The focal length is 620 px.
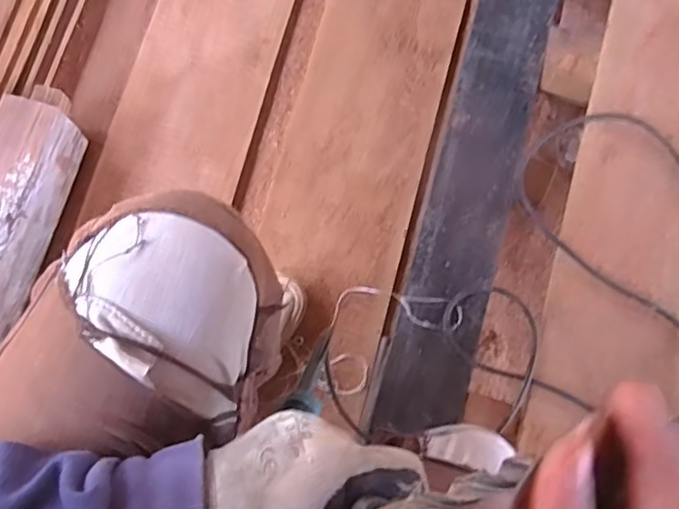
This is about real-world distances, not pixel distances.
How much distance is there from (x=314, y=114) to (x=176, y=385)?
62.9cm

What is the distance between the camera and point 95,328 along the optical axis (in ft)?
1.022

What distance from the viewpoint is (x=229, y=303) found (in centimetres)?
33.7

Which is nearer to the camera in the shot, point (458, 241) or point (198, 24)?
point (458, 241)

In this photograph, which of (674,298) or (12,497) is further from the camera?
(674,298)

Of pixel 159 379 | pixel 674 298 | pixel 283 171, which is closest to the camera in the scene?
pixel 159 379

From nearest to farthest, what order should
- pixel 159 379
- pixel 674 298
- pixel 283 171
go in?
pixel 159 379, pixel 674 298, pixel 283 171

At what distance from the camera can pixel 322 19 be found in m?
0.929

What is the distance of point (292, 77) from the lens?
2.955 feet

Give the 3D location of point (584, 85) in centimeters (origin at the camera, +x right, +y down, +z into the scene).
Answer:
(30.6, -21.6, 84.8)

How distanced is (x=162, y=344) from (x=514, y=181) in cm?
59.3

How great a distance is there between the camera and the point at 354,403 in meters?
0.802

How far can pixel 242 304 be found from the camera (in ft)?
1.132

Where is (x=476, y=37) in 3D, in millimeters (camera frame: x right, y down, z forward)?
(171, -281, 842)

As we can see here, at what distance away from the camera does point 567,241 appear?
0.790 meters

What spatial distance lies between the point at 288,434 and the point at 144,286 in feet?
0.362

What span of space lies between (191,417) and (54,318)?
93 mm

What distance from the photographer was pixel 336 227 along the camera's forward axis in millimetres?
852

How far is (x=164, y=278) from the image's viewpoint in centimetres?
32.1

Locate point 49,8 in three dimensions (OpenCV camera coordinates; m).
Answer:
(-0.417, -0.350, 0.845)

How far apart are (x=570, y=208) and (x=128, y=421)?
2.081ft

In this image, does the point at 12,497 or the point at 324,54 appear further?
the point at 324,54
